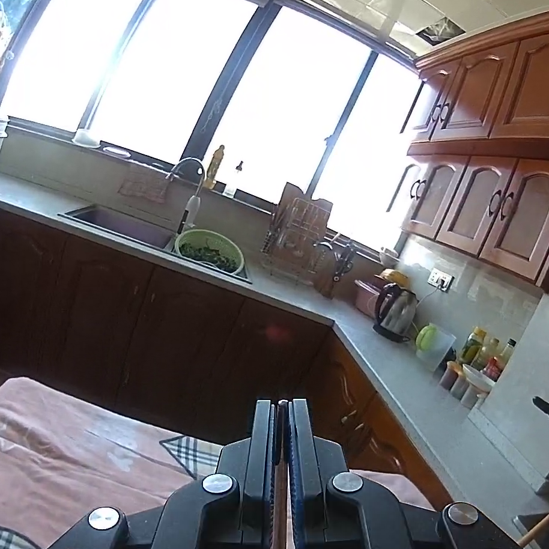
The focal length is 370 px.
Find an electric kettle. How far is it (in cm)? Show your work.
Position in the image: (396, 304)
Edge pixels: (375, 306), (413, 317)
Apparent span = √((413 - 375)² + (317 - 306)²) = 40 px
Physical span ≈ 19.1 cm
Distance = focal length · physical span / apparent span = 370 · 19.1 / 40 = 176.7 cm
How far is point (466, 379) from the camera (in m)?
1.23
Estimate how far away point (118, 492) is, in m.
0.39
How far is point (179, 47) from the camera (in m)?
1.58
